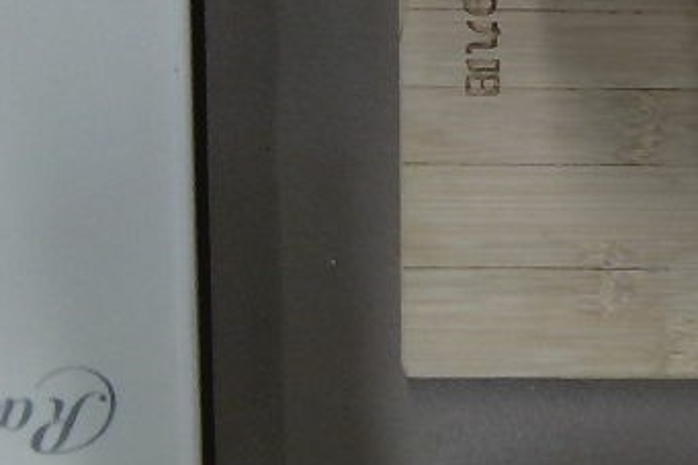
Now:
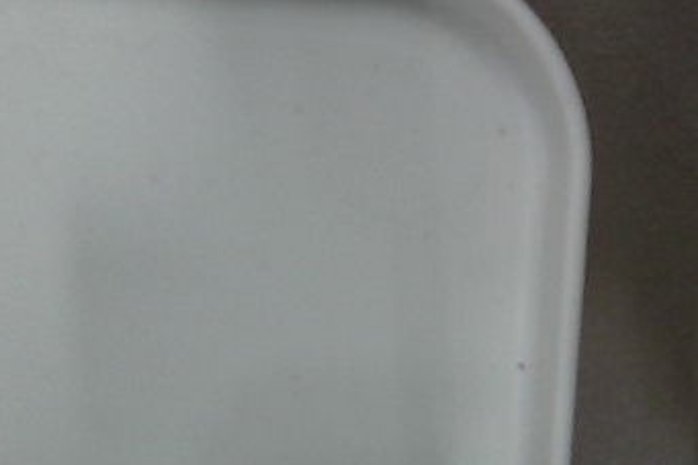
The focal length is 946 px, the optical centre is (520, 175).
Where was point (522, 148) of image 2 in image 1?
out of view
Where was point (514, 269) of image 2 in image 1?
[167, 19]
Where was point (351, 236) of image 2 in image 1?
[77, 4]
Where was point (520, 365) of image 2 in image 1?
[176, 73]
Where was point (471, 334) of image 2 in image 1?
[147, 57]
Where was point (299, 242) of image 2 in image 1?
[49, 9]
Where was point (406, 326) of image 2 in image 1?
[111, 54]
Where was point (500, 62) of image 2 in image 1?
out of view
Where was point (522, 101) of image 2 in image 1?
out of view
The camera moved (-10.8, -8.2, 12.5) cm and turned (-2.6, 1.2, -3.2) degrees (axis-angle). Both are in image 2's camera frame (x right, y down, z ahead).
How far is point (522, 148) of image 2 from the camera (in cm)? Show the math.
In image 1: out of view, so can't triangulate
Depth: about 15.2 cm
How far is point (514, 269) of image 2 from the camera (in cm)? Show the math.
In image 1: (167, 19)
Lens distortion: small
With the camera's turn undone = (167, 19) rotated by (2.6, -1.2, 3.2) degrees = (152, -47)
Parallax in x = 152 - 514 = -362 px
Pixels from centre = 152 - 520 = -368 px
Depth = (focal length * move right - pixels from centre * move ahead) / parallax = (946 * (-10.8) - (-368) * 12.5) / (-362) = (-10216.8 - (-4600)) / (-362) = -5616.8 / (-362) = 15.5 cm
